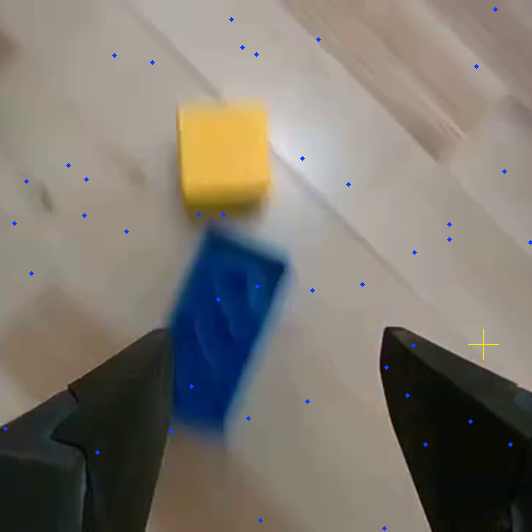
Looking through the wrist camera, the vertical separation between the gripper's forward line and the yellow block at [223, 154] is 36 mm up.
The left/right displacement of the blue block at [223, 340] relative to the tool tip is 12 mm left.
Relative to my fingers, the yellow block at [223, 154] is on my left.
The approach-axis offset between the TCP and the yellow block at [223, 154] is 66 mm.
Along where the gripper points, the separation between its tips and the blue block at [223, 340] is 48 mm.
